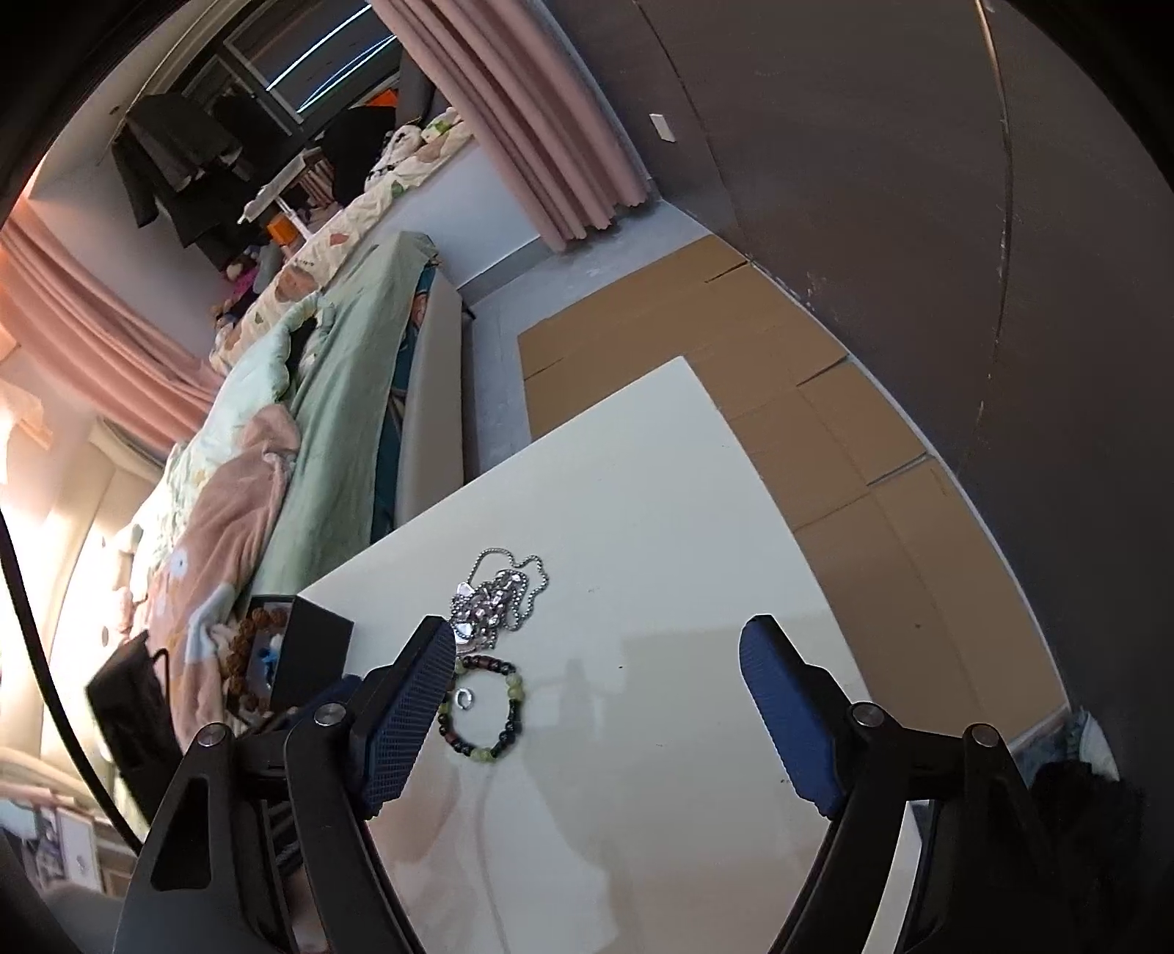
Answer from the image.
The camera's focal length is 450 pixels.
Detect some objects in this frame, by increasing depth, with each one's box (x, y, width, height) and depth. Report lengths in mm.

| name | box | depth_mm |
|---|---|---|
| beaded bracelet | [437, 655, 88, 107] | 225 |
| silver chain necklace | [449, 547, 101, 108] | 259 |
| black box | [229, 595, 124, 126] | 282 |
| brown cardboard sheet | [519, 238, 546, 501] | 473 |

